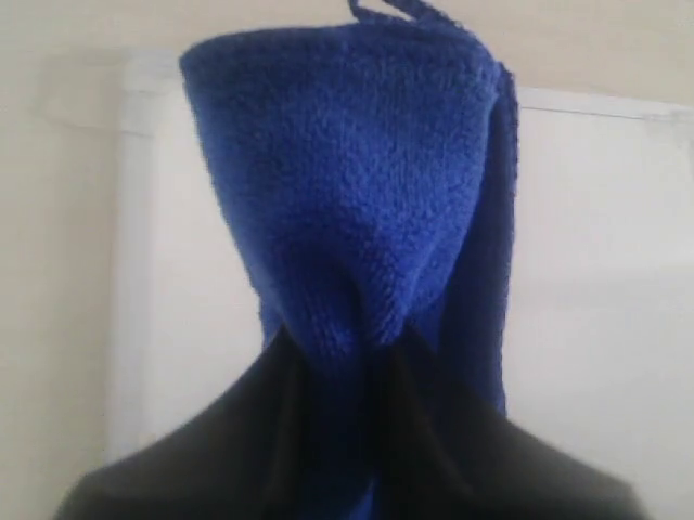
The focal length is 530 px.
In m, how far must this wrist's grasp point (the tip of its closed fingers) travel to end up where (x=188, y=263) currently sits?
0.146

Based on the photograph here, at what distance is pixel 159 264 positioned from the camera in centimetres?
23.9

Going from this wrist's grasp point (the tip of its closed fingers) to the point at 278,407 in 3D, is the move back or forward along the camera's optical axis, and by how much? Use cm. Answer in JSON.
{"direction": "back", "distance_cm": 4.4}

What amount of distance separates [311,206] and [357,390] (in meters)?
0.037

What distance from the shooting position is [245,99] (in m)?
0.104

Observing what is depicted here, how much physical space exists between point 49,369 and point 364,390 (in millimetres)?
169

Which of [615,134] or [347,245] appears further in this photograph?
[615,134]

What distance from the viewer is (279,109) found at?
0.104m

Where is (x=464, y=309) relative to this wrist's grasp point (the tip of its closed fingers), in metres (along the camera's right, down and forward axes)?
(0.030, -0.013, 0.021)

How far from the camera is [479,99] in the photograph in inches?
4.61

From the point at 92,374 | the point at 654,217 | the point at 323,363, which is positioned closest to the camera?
the point at 323,363

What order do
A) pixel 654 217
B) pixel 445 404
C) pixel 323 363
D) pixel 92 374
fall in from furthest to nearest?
pixel 654 217 → pixel 92 374 → pixel 323 363 → pixel 445 404

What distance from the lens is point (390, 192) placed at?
11.0cm

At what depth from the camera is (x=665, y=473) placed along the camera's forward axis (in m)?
0.321

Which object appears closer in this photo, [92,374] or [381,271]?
[381,271]

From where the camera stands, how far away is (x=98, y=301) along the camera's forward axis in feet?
0.756

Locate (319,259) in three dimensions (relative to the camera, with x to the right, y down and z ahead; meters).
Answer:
(-0.005, 0.005, 0.106)

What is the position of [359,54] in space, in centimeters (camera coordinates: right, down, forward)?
(0.3, -3.7, 10.9)

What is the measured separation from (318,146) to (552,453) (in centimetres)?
6.6

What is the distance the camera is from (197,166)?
256 millimetres

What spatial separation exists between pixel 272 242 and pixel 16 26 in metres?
0.214

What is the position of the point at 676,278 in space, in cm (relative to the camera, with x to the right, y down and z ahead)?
(22.1, 2.9, 36.0)

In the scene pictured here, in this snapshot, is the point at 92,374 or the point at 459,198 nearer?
the point at 459,198

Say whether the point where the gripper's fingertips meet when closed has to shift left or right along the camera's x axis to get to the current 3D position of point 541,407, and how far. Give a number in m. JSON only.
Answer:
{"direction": "right", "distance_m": 0.108}

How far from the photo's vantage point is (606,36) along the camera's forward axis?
0.388 meters

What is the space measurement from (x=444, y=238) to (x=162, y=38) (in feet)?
0.684
